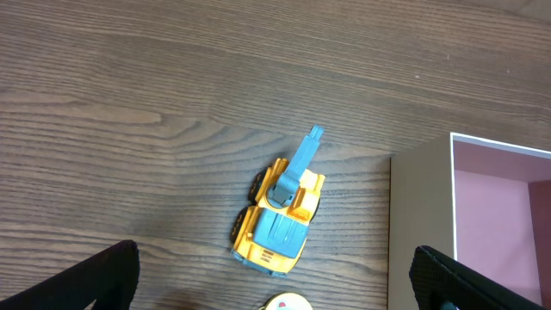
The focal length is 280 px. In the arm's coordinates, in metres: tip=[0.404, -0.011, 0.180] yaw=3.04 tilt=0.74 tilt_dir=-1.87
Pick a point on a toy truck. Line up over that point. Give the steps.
Toy truck: at (272, 223)
Spot straight below the gripper: (243, 241)
Gap right in the image ≈ 0.020 m
Gap up in the image ≈ 0.015 m
Image right, in the arm's axes = (cos(yaw), sin(yaw)) = (cos(3.04), sin(3.04)) = (-0.995, 0.101)
Image up, in the arm's axes = (-sin(yaw), cos(yaw)) = (-0.101, -0.995)
Move = gap right × image right + gap up × image up = 0.020 × (-0.995, 0.101) + 0.015 × (-0.101, -0.995) = (-0.021, -0.013) m
Target = tip + move = (0.404, -0.011) + (-0.021, -0.013) = (0.383, -0.024) m
Distance to move = √((-0.021)² + (-0.013)²) = 0.025 m
Lined up before moving (within 0.02 m)? 0.025 ≥ 0.02, so no
